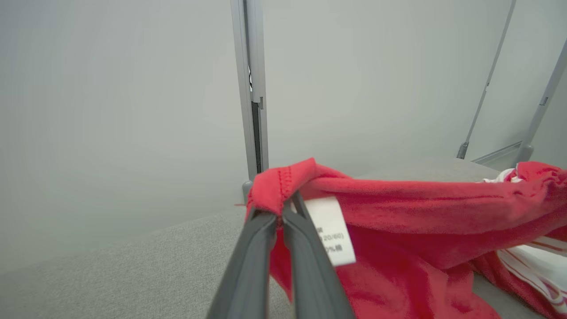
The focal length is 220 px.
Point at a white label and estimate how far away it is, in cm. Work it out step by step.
Location: (324, 207)
Edge pixels: (319, 198), (346, 264)
Span in the image = √((346 − 319)² + (264 − 198)²) = 71 px
True span ≈ 3.3 cm
Distance = focal length × true span / span in the image = 220 × 3.3 / 71 = 10.2 cm
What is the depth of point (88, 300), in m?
0.23
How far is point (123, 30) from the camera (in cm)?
44.5
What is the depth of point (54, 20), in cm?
39.3
